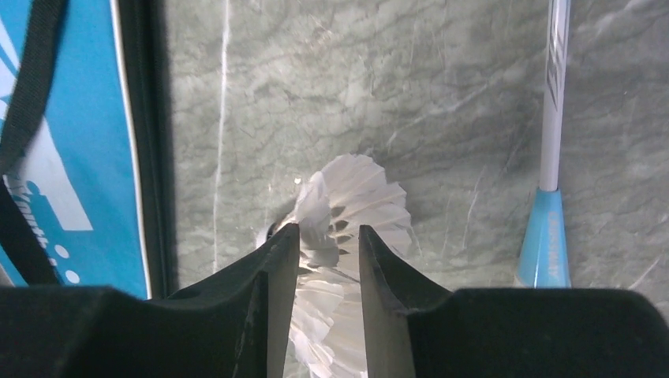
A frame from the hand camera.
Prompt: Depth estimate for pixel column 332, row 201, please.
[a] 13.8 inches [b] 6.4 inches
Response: b

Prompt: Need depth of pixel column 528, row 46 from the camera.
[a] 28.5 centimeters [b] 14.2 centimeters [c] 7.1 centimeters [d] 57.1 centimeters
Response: b

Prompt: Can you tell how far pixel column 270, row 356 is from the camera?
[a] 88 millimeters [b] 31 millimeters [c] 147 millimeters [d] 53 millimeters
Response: a

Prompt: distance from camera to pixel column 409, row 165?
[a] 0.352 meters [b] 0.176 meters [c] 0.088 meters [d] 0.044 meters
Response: b

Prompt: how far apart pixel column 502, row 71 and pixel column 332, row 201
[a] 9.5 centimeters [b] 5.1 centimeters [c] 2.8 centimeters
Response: a

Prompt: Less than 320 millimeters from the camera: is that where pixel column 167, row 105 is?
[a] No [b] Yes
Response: b

